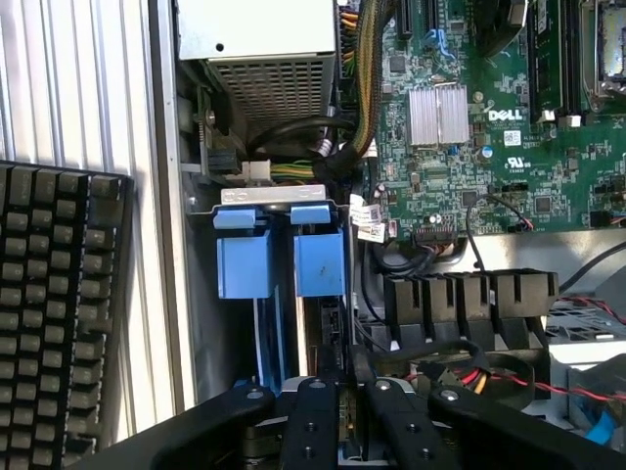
Assess if the black keyboard located at (x=59, y=313) is at a larger distance from the camera than the disk located at (x=330, y=338). (Y/N)
Y

Where along the depth axis is pixel (x=400, y=334), counting from the camera, in centimeters? Digits only.
22.7

In this image, which is closer: pixel (x=67, y=361) or pixel (x=228, y=181)?
pixel (x=228, y=181)

i need the depth for pixel (x=92, y=61)
Use centimeters. Digits only.
32.0

